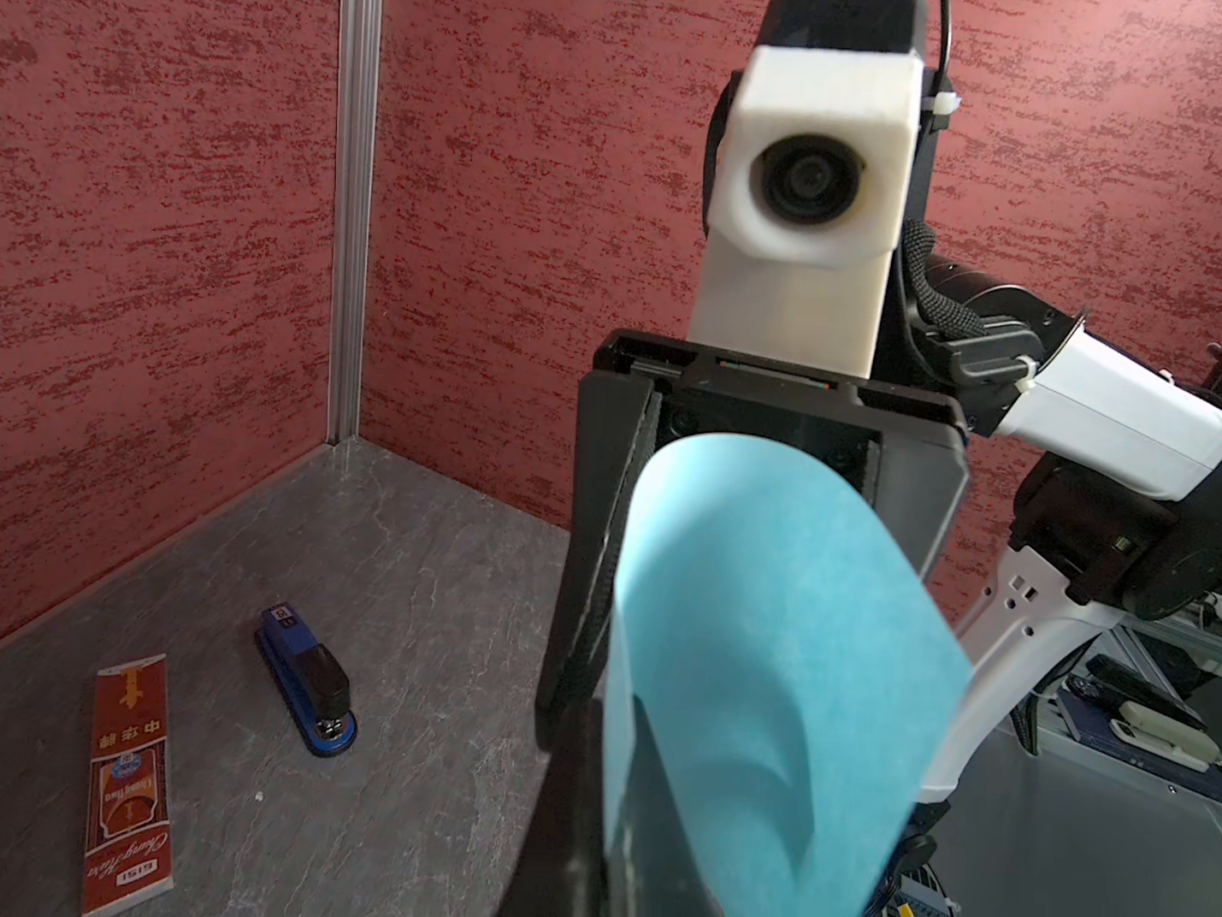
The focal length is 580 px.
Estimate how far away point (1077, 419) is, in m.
0.293
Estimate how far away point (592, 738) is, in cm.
8.3
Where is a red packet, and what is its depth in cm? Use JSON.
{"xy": [127, 812], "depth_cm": 42.6}
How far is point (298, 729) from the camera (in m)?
0.521
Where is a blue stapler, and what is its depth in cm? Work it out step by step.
Position in the image: (310, 676)
Endpoints: (275, 606), (346, 749)
Span in the image = sqrt((346 - 275)**2 + (749 - 606)**2) = 160 px
Real span ~ 15.0 cm
Distance = focal length * real span / span in the image = 580 * 15.0 / 160 = 54.4 cm
